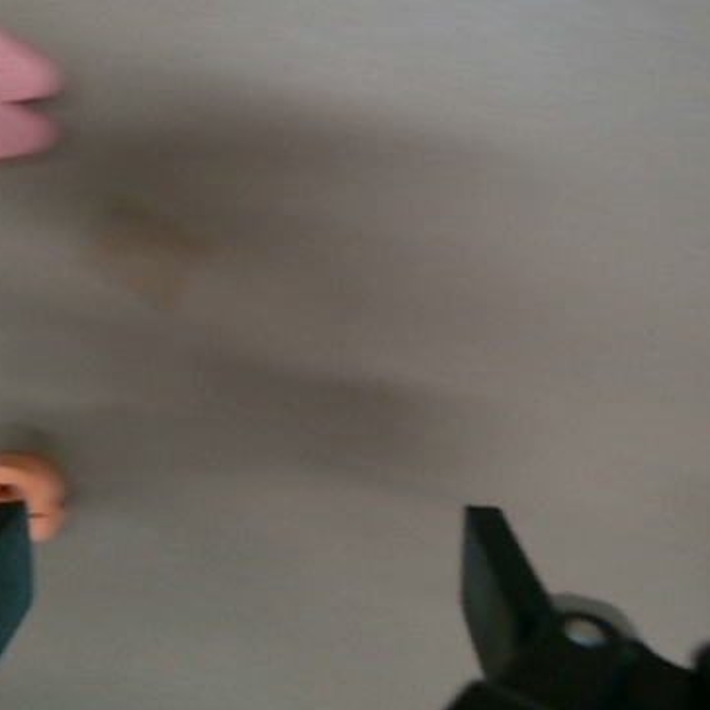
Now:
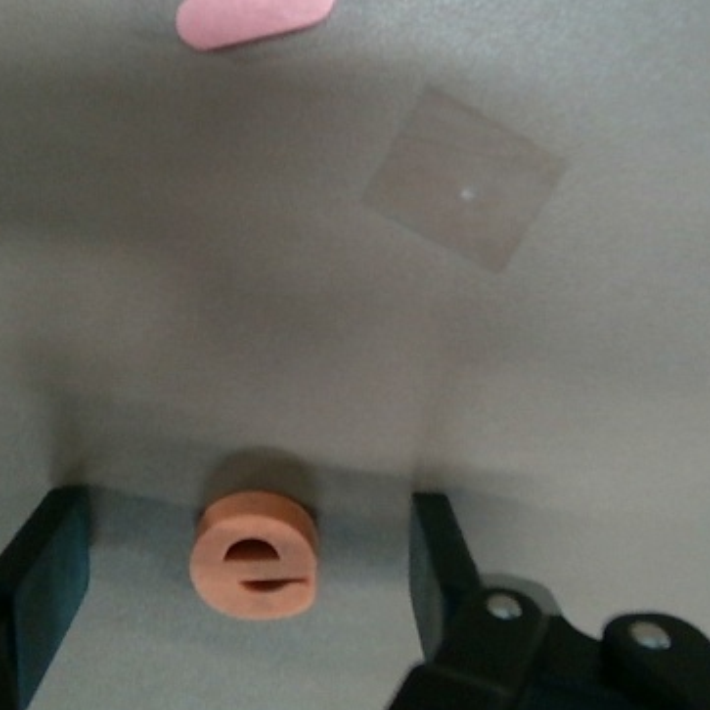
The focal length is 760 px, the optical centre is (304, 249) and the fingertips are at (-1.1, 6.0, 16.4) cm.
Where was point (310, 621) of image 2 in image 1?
[57, 546]
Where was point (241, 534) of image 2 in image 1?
out of view
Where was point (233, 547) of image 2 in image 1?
out of view
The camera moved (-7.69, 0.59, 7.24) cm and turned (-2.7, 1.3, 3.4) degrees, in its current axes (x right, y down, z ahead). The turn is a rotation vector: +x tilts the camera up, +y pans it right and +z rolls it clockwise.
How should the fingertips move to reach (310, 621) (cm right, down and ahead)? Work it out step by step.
Match in image 1: (57, 546)
Lens distortion: small
Corrected for the turn = (57, 546) rotated by (2.7, -1.3, -3.4) degrees = (59, 522)
Shift in x = 59 − 310 = -251 px
Pixels from centre = 59 − 304 = -245 px
Depth = (focal length × move right − pixels from centre × move ahead) / shift = (760 × (-7.69) − (-245) × 7.24) / (-251) = (-5844.4 − (-1773.8)) / (-251) = -4070.6 / (-251) = 16.2 cm
Right of the camera = (x − centre x) × depth / focal length = (310 − 304) × 16.2 / 760 = 0.1 cm
Down from the camera = (y − centre y) × depth / focal length = (621 − 249) × 16.2 / 760 = 7.9 cm
From the fingertips = (right, down, depth) − fingertips = (0.1, 7.9, 16.2) − (-1.1, 6.0, 16.4) = (1.2, 1.9, -0.2) cm
If I closed now, would that point be between the fingertips? no
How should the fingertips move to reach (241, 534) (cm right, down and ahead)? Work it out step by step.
Match in image 1: out of view, so can't triangulate
Depth ≈ 14.4 cm
Right of the camera = (x − centre x) × depth / focal length = (241 − 304) × 14.4 / 760 = -1.2 cm
Down from the camera = (y − centre y) × depth / focal length = (534 − 249) × 14.4 / 760 = 5.4 cm
From the fingertips = (right, down, depth) − fingertips = (-1.2, 5.4, 14.4) − (-1.1, 6.0, 16.4) = (-0.1, -0.6, -2.0) cm
If I closed now, would that point be between the fingertips? yes
